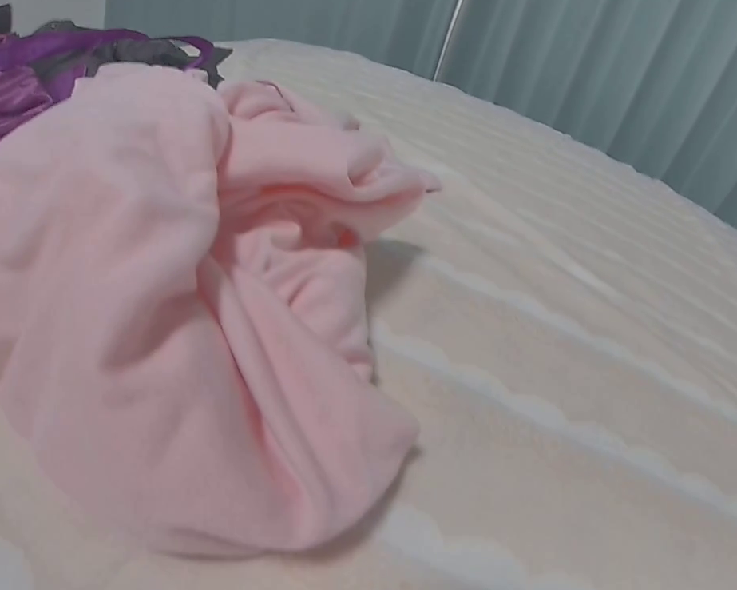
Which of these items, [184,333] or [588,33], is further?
[588,33]

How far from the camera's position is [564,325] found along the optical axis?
8.47 inches

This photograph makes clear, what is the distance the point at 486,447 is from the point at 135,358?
11.4 centimetres

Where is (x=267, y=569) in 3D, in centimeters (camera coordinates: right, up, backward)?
(-3.1, -7.0, -9.8)

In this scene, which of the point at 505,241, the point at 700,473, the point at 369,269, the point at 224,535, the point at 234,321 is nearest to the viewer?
the point at 224,535

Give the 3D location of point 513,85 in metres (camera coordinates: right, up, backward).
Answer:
(0.378, 0.620, -1.126)

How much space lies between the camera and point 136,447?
3.34 inches

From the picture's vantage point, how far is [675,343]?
0.226 meters

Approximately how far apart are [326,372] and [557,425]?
10.1 centimetres

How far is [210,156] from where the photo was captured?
13.6 centimetres

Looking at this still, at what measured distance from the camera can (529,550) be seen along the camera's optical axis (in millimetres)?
106

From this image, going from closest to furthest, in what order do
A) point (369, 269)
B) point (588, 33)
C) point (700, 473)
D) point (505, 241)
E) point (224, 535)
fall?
1. point (224, 535)
2. point (700, 473)
3. point (369, 269)
4. point (505, 241)
5. point (588, 33)

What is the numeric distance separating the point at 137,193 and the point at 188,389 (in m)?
0.052

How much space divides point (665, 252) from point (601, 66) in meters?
0.898

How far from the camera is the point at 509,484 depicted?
12.6 cm

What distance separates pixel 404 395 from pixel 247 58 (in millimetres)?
820

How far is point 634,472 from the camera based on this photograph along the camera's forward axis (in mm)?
134

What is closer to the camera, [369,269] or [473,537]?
[473,537]

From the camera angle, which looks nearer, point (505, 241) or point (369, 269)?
point (369, 269)

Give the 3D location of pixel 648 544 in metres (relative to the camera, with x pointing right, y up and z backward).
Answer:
(0.098, -0.088, -0.107)

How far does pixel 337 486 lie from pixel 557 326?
165 mm

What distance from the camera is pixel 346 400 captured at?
0.359ft

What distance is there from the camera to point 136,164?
113 millimetres
